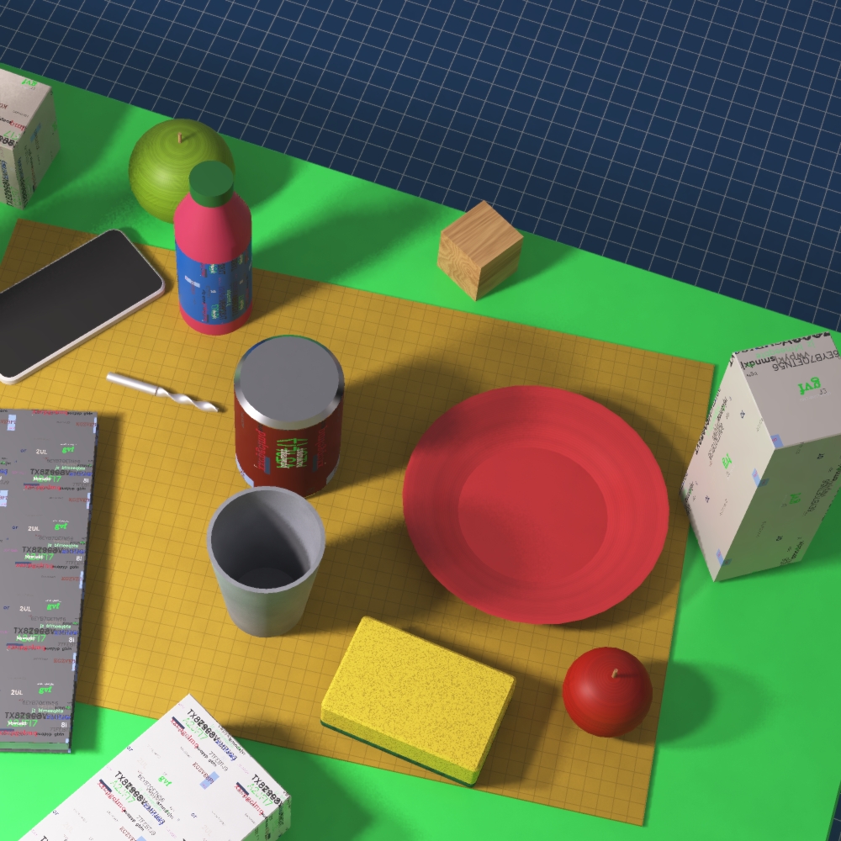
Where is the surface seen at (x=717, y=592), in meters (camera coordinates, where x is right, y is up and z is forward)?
(0.208, -0.121, 1.427)

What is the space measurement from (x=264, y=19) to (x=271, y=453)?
119.0 centimetres

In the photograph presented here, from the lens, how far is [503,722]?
136.6cm

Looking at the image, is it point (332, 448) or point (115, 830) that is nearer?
point (115, 830)

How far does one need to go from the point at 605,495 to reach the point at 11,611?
1.384ft

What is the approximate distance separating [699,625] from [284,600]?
29.9 cm

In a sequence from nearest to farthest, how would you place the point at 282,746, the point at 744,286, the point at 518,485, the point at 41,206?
the point at 282,746 < the point at 518,485 < the point at 41,206 < the point at 744,286

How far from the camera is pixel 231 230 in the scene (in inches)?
55.09

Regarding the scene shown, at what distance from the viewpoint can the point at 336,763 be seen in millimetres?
1346

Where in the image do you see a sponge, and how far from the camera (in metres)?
[417,700], 1.333 metres

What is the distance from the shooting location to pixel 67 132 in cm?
158.3

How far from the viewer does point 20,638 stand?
4.434 feet

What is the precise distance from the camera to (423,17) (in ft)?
8.096

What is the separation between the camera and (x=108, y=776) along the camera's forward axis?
4.155ft

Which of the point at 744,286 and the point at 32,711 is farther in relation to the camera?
the point at 744,286

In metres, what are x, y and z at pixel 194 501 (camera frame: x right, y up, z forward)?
(-0.159, -0.057, 1.431)

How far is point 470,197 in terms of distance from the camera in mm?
2341

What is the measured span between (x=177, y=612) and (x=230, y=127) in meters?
1.087
